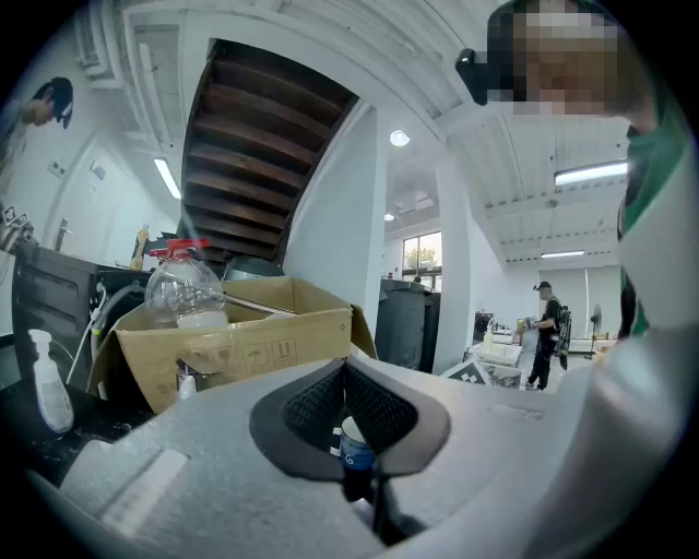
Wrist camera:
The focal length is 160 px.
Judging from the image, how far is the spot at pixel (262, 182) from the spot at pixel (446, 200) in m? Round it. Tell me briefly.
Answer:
It comes to 1.8 m.
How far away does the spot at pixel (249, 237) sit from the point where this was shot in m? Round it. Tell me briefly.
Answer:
1.8 m, roughly.
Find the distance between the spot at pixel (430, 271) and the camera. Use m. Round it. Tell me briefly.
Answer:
Looks like 5.4 m.
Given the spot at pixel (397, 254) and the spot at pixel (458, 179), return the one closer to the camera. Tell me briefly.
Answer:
That would be the spot at pixel (458, 179).
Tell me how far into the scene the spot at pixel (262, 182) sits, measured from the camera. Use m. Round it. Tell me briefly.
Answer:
That's 1.5 m.
